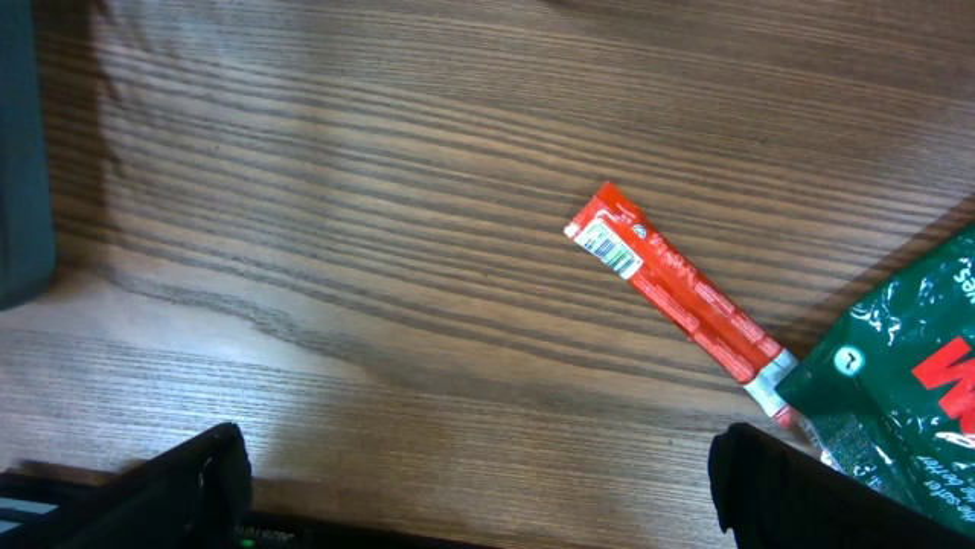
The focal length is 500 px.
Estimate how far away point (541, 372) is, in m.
0.258
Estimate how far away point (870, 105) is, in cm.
24.0
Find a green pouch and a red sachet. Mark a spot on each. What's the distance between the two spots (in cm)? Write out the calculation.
Green pouch: pixel (899, 380), depth ≈ 24.5 cm
Red sachet: pixel (680, 299), depth ≈ 24.6 cm
Offset across the image ≈ 11.8 cm
Depth offset = 24.6 - 24.5 = 0.1 cm
Distance = √(offset across the image² + depth offset²) = √(11.8² + 0.1²) = 11.8 cm
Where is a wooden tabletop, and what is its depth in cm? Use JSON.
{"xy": [337, 199], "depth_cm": 24.8}
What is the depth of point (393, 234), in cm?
25.0
